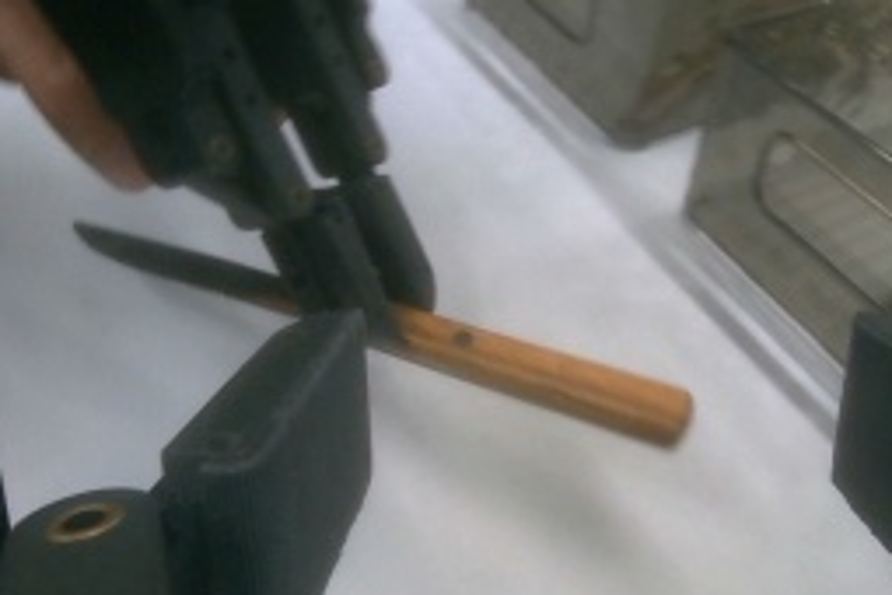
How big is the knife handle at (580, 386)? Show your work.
Real span ≈ 7.8 cm
Opposite edges: (405, 328), (687, 422)
Span in the image = √((687 − 405)² + (422 − 328)²) = 297 px
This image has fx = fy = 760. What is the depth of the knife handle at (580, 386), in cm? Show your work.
Depth = focal length × real span / span in the image = 760 × 7.8 / 297 = 20.0 cm
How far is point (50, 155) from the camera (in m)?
0.299
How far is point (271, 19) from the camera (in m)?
0.189
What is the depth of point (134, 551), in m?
0.061
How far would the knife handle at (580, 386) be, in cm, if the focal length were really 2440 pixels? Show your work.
Depth = focal length × real span / span in the image = 2440 × 7.8 / 297 = 64.1 cm
